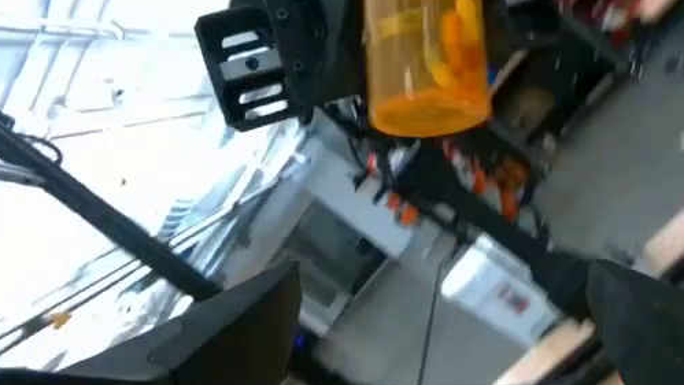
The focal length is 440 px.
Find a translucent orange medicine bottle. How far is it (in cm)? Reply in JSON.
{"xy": [424, 25], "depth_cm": 13.6}
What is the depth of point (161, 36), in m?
3.115
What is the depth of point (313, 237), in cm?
509.5
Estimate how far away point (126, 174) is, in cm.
375.7
